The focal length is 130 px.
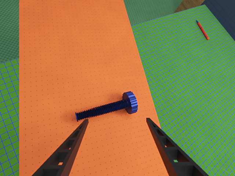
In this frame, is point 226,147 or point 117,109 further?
point 226,147

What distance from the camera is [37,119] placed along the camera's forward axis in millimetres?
246

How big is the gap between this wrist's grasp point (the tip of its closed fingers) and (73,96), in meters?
0.147

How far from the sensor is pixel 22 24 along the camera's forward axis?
30.1 cm

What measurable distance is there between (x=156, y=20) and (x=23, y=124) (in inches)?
17.75

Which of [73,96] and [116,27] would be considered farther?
[116,27]

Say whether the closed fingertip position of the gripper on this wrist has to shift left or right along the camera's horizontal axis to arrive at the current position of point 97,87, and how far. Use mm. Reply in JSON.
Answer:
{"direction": "left", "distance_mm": 46}

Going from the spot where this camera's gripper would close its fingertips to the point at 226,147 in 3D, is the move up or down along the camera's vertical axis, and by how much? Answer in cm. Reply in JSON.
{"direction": "down", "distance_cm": 10.8}

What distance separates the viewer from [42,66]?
280 millimetres

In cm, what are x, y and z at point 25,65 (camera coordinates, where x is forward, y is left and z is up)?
(27.2, 19.4, 4.7)

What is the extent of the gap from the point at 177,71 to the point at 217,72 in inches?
5.78

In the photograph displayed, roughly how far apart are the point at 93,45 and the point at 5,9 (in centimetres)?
111.0

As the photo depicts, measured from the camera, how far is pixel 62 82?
11.00 inches

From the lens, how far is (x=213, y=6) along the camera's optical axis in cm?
49.1

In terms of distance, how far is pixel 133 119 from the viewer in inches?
11.44

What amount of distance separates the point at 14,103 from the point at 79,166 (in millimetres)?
173

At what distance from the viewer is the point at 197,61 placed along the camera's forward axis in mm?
398

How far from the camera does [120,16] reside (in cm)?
38.2

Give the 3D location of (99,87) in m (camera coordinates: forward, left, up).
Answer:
(0.295, 0.042, 0.000)

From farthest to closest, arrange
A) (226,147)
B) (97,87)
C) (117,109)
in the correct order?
1. (226,147)
2. (97,87)
3. (117,109)

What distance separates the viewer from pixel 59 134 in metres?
0.246

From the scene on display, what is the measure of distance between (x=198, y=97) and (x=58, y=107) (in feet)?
1.164

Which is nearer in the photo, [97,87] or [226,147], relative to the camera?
[97,87]

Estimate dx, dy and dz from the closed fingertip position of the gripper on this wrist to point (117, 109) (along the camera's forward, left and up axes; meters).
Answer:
(0.096, 0.000, -0.003)

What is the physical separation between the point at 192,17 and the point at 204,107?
0.332 m

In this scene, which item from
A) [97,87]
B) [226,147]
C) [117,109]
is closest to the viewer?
[117,109]

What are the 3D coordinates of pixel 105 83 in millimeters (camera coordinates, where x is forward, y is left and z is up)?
(302, 28, 10)
